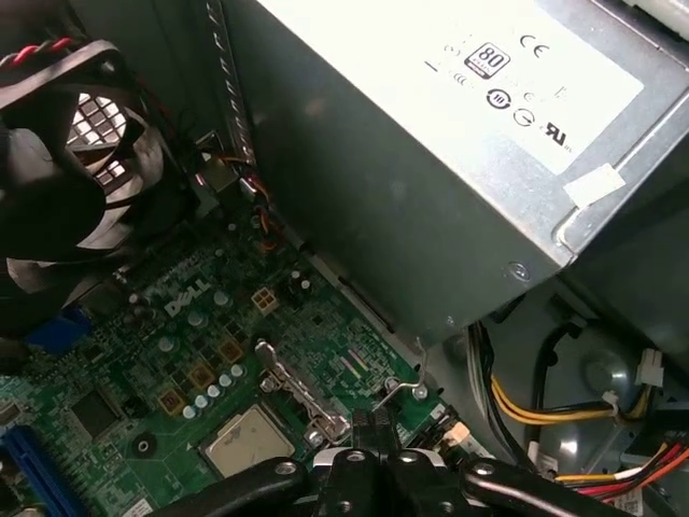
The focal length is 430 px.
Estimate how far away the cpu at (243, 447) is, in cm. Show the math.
Real size ≈ 3.6 cm
Opposite edges: (213, 467), (279, 425)
Size in the image = √((279 - 213)² + (467 - 425)²) = 78 px
Depth = focal length × real size / size in the image = 430 × 3.6 / 78 = 19.8 cm
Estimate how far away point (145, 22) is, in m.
0.148
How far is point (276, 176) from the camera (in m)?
0.218
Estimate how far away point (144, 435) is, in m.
0.208
